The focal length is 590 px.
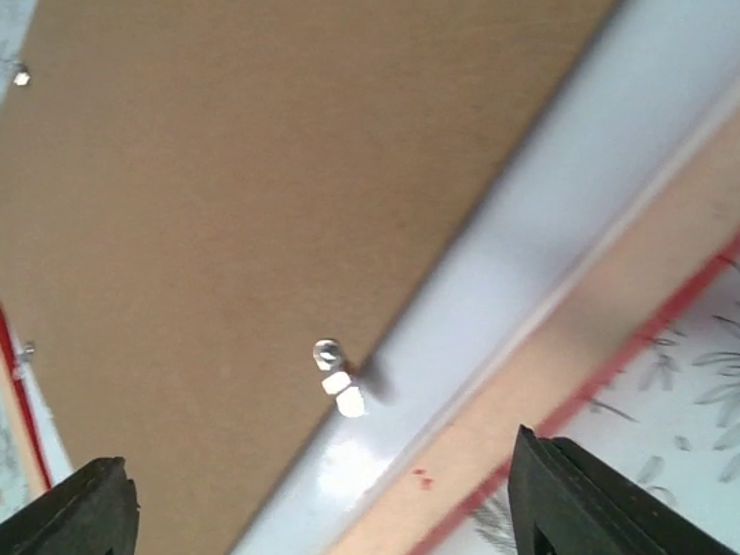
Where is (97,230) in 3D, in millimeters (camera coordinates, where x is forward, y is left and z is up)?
(262, 127, 22)

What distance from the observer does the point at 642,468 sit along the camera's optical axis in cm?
13.8

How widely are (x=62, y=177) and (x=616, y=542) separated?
29.8 cm

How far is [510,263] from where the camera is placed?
0.151 m

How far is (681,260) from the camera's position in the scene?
0.134 m

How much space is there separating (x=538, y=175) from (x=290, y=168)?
3.24 inches

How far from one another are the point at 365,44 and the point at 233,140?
0.062 metres

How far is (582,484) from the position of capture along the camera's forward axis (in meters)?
0.077

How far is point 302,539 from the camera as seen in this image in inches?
7.18

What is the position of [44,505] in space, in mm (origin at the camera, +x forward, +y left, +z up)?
(68, 40, -28)

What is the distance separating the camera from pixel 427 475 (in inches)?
5.93

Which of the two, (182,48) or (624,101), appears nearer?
(624,101)

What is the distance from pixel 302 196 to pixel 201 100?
7.1 cm

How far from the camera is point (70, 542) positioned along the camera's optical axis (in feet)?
0.220

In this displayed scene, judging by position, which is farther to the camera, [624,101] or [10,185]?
[10,185]

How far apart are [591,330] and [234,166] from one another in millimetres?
134

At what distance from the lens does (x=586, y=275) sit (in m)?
0.141

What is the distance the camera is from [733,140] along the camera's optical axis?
0.132 m

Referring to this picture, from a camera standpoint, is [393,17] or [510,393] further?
[393,17]

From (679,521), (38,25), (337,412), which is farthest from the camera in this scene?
(38,25)

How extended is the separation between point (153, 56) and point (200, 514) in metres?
0.190

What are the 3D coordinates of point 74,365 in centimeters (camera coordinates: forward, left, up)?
(26.8, 14.2, -4.2)

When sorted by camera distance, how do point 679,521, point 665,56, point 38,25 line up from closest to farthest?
point 679,521, point 665,56, point 38,25
